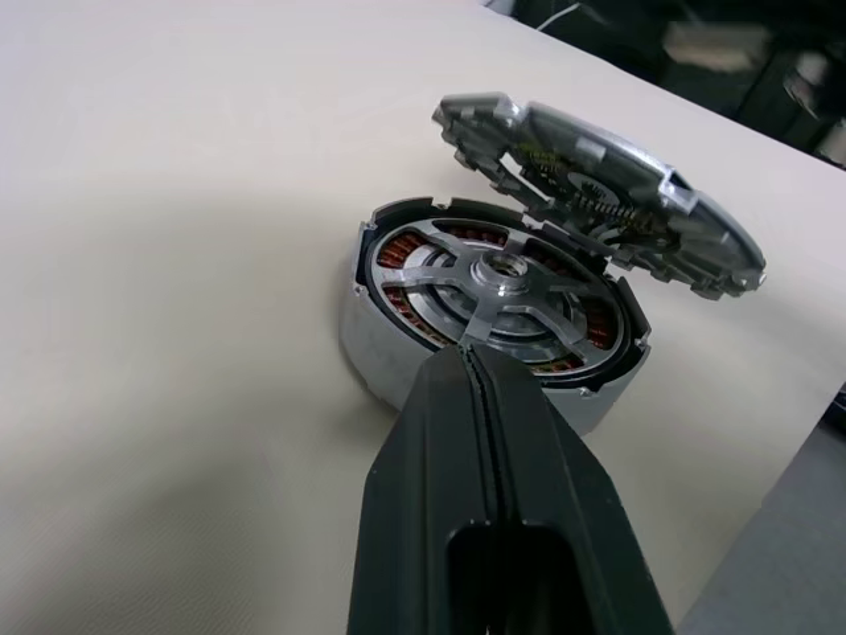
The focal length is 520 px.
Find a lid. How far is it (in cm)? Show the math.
Pixel: (579, 177)
Edge pixels: (441, 100), (761, 282)
Size in pixels = √((761 - 441)² + (282 - 100)²) = 368 px
Physical size ≈ 9.7 cm
Distance = focal length × physical size / size in pixels = 520 × 9.7 / 368 = 13.7 cm
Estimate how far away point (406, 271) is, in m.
0.161
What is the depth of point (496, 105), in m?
0.127
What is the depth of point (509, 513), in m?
0.058
